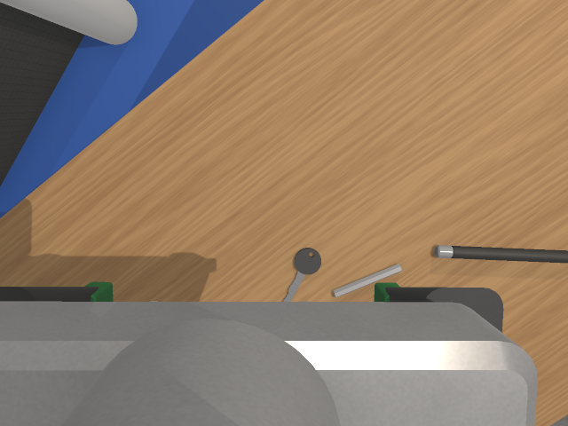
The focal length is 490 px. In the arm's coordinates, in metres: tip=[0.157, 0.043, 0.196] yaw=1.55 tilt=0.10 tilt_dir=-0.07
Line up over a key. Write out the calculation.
Key: pixel (303, 269)
Where the gripper would land: (261, 197)
Gap right in the picture ≈ 0.030 m
Gap up in the picture ≈ -0.052 m
Picture right, in the arm's axes = (cos(yaw), sin(yaw)) = (cos(1.55), sin(1.55)) = (0.021, 1.000)
Picture up, in the arm's axes = (-sin(yaw), cos(yaw)) = (-1.000, 0.021)
Move = gap right × picture right + gap up × picture up = 0.030 × (0.021, 1.000) + (-0.052) × (-1.000, 0.021) = (0.053, 0.029) m
Goal = tip + move = (0.157, 0.043) + (0.053, 0.029) = (0.210, 0.072) m
Distance to move = √(0.053² + 0.029²) = 0.060 m
Lined up before moving (within 0.02 m)? 0.060 ≥ 0.02, so no
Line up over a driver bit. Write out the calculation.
Driver bit: pixel (367, 280)
Where the gripper would land: (261, 197)
Gap right in the picture ≈ 0.076 m
Gap up in the picture ≈ -0.059 m
Picture right, in the arm's axes = (cos(yaw), sin(yaw)) = (cos(1.55), sin(1.55)) = (0.021, 1.000)
Picture up, in the arm's axes = (-sin(yaw), cos(yaw)) = (-1.000, 0.021)
Move = gap right × picture right + gap up × picture up = 0.076 × (0.021, 1.000) + (-0.059) × (-1.000, 0.021) = (0.061, 0.075) m
Goal = tip + move = (0.157, 0.043) + (0.061, 0.075) = (0.218, 0.118) m
Distance to move = √(0.061² + 0.075²) = 0.097 m
Lined up before moving (within 0.02 m)? 0.097 ≥ 0.02, so no
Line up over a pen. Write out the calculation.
Pen: pixel (501, 254)
Where the gripper would land: (261, 197)
Gap right in the picture ≈ 0.170 m
Gap up in the picture ≈ -0.038 m
Picture right, in the arm's axes = (cos(yaw), sin(yaw)) = (cos(1.55), sin(1.55)) = (0.021, 1.000)
Picture up, in the arm's axes = (-sin(yaw), cos(yaw)) = (-1.000, 0.021)
Move = gap right × picture right + gap up × picture up = 0.170 × (0.021, 1.000) + (-0.038) × (-1.000, 0.021) = (0.042, 0.169) m
Goal = tip + move = (0.157, 0.043) + (0.042, 0.169) = (0.199, 0.212) m
Distance to move = √(0.042² + 0.169²) = 0.174 m
Lined up before moving (within 0.02 m)? 0.174 ≥ 0.02, so no
